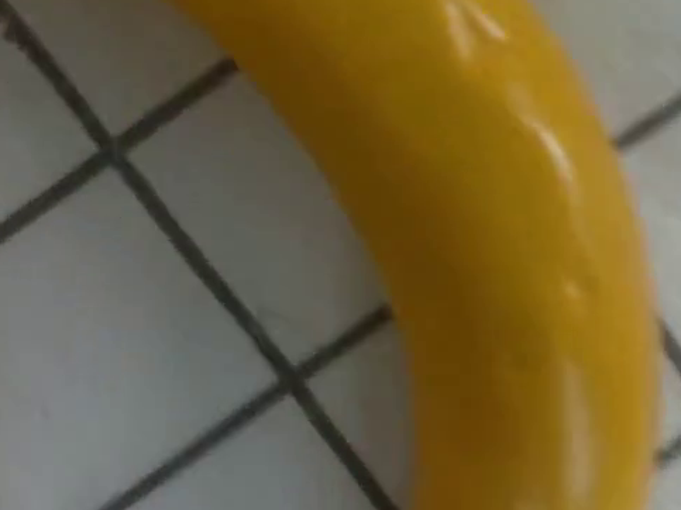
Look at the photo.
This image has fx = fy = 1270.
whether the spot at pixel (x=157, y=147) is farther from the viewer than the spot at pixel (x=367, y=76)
Yes.
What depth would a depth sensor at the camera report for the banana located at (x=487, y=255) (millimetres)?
138 mm from the camera.
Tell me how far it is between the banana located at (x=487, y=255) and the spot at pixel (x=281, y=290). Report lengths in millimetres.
Just about 44 mm.
